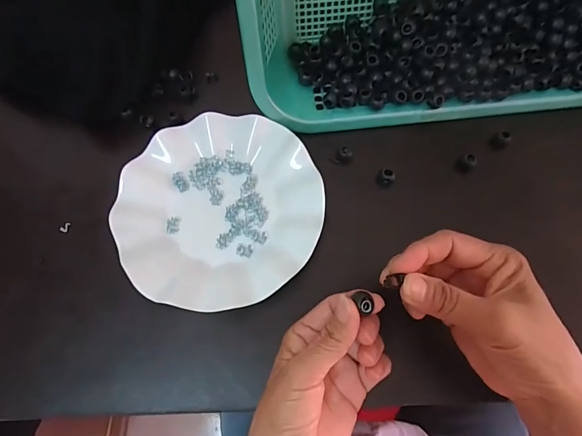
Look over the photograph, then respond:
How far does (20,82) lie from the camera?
381 mm

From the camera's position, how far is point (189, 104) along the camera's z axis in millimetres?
392

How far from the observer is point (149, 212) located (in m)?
0.338

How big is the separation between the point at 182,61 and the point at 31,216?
0.222 m

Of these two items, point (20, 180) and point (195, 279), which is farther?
point (20, 180)

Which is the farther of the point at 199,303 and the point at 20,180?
the point at 20,180

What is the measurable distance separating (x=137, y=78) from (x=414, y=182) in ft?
0.999

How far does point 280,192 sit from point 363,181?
0.084 metres

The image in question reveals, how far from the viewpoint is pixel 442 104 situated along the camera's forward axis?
1.213ft

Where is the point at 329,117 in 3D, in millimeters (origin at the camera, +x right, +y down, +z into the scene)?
(39, -102, 370)

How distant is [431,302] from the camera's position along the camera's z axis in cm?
21.8

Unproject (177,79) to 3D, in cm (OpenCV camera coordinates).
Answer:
(-12.3, -15.0, 39.6)

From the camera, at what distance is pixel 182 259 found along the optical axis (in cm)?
32.4

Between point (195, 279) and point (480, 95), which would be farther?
point (480, 95)

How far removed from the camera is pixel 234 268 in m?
0.321

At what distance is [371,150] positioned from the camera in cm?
37.1

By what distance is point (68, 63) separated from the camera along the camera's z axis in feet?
1.224

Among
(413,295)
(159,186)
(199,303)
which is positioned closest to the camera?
(413,295)

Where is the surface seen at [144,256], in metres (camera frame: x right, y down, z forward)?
(-0.128, 0.034, 0.319)

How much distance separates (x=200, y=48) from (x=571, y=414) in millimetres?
451

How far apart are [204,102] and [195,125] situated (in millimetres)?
51

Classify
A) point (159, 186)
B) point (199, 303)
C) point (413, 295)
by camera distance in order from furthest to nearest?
point (159, 186) → point (199, 303) → point (413, 295)

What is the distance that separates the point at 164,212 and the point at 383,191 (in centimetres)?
21.2
